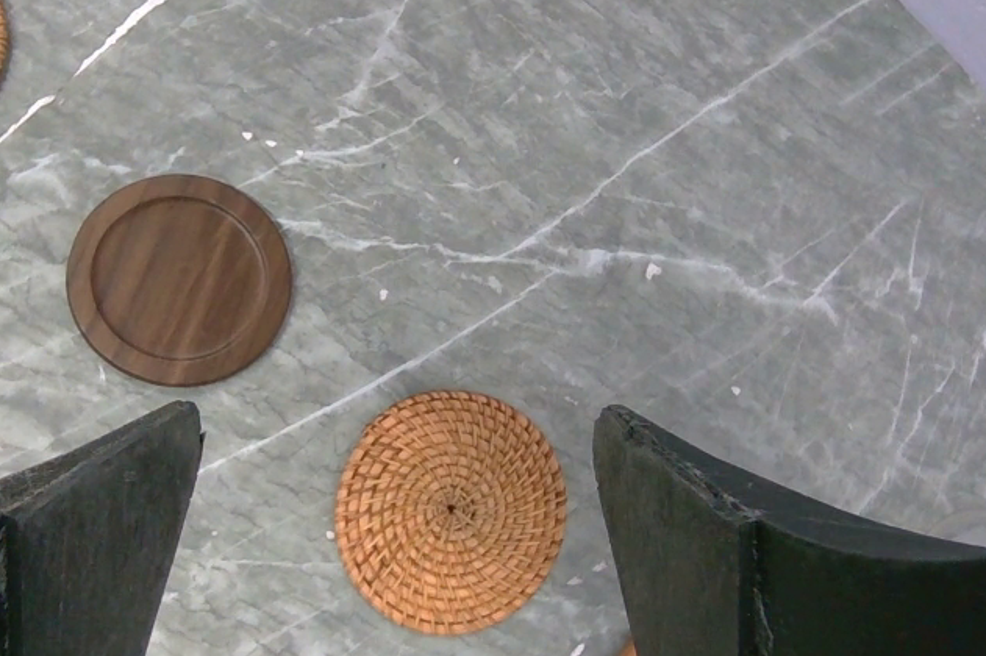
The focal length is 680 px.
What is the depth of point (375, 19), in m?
0.325
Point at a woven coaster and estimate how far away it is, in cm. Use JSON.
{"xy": [452, 486], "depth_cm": 30.3}
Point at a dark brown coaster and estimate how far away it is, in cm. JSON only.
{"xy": [182, 278], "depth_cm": 28.3}
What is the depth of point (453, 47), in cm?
33.3
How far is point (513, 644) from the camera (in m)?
0.307
